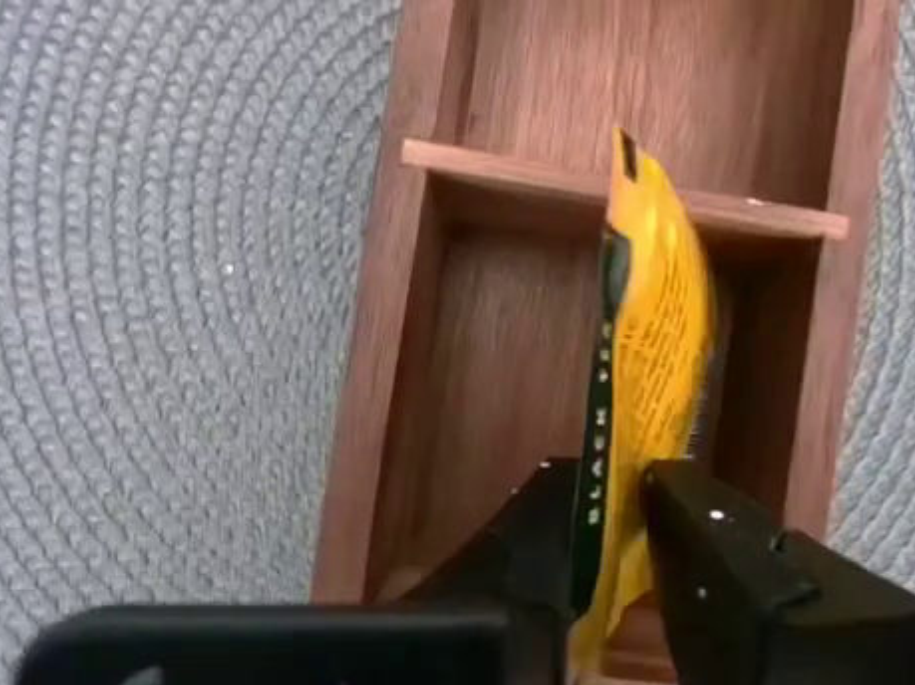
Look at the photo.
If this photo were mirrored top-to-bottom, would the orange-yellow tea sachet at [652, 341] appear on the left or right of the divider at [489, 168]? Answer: right
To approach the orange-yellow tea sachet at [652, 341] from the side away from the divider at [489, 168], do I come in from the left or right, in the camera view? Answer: right
